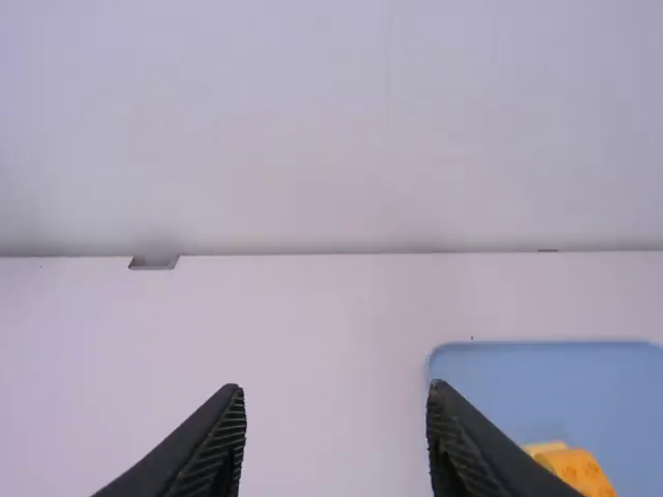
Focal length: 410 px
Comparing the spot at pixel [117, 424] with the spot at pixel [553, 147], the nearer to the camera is the spot at pixel [117, 424].
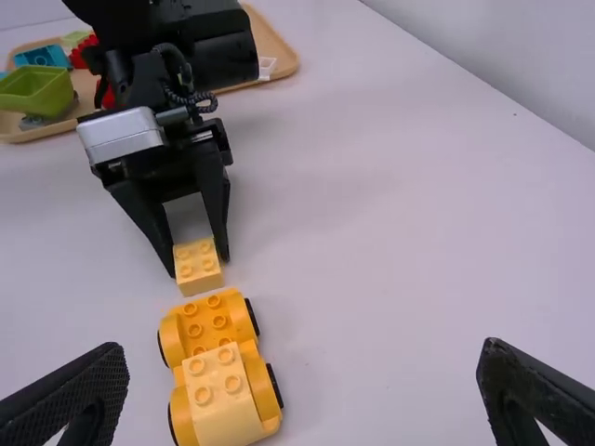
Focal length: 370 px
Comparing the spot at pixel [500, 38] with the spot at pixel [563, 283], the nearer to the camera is the spot at pixel [563, 283].
